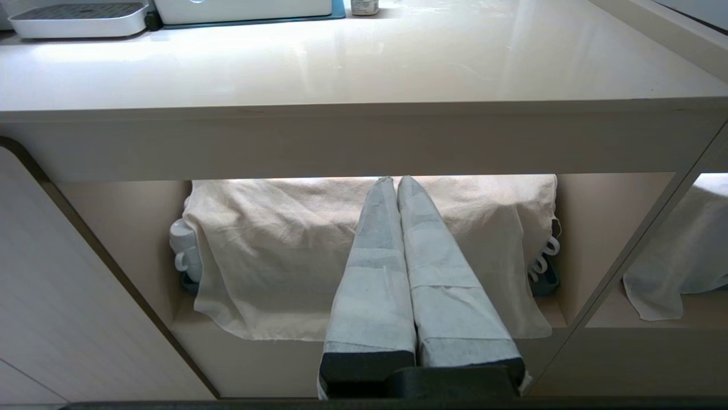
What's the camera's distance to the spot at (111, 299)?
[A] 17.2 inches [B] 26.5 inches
[B]
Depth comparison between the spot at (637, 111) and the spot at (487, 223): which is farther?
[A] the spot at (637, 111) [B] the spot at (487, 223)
[B]
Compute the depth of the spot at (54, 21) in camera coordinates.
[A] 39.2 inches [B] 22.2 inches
[B]
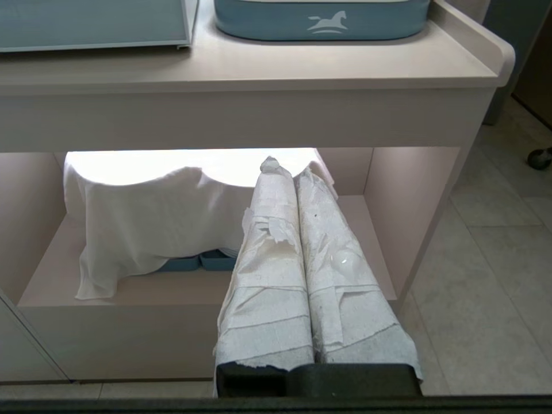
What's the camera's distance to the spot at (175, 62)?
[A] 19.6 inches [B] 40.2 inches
[A]
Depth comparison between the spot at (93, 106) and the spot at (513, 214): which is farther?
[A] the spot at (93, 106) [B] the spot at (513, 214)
[B]
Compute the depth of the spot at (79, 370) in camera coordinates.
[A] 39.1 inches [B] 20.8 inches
[A]
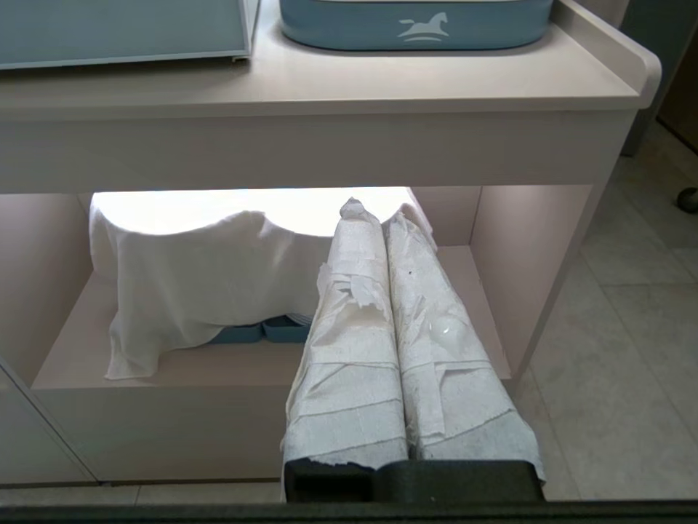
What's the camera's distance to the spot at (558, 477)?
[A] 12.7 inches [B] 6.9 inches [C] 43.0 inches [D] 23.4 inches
[C]
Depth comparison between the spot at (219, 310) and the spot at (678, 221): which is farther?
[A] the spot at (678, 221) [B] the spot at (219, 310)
[A]
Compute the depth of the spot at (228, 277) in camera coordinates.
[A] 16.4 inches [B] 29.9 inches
[B]
